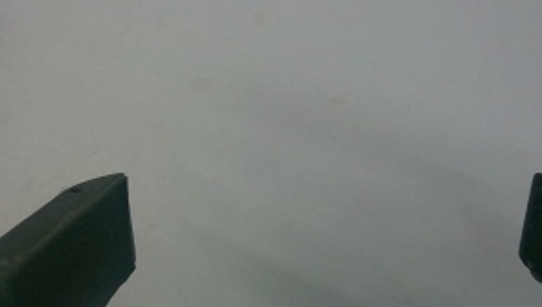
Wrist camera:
the surface at (x=361, y=113) camera depth (centimeters): 15
shallower of the surface at (x=149, y=208) and the surface at (x=509, y=295): surface at (x=509, y=295)
the surface at (x=226, y=212) observed depth (centimeters): 14
distance camera to the surface at (x=127, y=34) (centimeters): 19
the surface at (x=35, y=6) camera distance (centimeters): 21
sensor-to-surface at (x=219, y=72) distance (centimeters): 17
straight-line distance the surface at (x=219, y=72) to the surface at (x=509, y=295) (centimeters): 13
